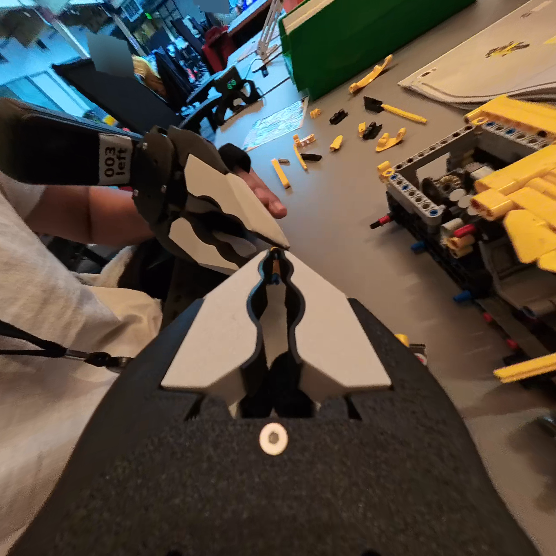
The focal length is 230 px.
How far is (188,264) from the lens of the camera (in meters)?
0.280

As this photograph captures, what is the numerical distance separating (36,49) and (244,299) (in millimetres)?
7374

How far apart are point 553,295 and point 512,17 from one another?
39.4cm

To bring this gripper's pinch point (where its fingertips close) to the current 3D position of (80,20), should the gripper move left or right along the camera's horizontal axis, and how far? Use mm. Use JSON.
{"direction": "left", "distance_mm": 3915}

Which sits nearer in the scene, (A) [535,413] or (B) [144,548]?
(B) [144,548]

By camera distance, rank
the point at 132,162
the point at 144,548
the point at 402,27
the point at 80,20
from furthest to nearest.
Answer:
the point at 80,20
the point at 402,27
the point at 132,162
the point at 144,548

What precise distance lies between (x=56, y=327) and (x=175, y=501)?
256mm

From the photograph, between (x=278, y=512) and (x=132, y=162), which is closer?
(x=278, y=512)

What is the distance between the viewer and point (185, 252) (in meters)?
0.190

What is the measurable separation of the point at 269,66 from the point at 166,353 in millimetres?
979

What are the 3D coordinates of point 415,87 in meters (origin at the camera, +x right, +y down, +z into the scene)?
(0.169, -0.233, 0.286)

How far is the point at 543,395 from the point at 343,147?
299mm

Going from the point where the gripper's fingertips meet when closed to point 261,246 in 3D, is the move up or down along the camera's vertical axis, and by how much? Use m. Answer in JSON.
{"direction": "up", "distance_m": 0.021}

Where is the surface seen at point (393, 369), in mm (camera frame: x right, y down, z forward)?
(33, 27, 68)

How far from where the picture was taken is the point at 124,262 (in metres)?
0.449

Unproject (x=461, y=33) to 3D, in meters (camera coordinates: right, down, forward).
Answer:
(0.251, -0.335, 0.319)

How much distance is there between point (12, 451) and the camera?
15.6 centimetres

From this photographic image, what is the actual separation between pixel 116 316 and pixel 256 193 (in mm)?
238

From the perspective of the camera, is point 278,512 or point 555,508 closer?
point 278,512

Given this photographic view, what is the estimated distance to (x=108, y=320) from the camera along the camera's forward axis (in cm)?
26.4

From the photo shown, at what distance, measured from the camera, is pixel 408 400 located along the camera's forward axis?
0.198 ft

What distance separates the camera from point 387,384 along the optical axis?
0.211 feet

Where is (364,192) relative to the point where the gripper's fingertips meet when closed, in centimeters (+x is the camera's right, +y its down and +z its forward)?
(8.9, -7.3, 8.7)

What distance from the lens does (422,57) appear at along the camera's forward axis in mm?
333

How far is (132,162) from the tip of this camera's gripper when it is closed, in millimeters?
159

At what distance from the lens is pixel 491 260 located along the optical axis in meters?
0.122

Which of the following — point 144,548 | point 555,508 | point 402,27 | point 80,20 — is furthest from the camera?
point 80,20
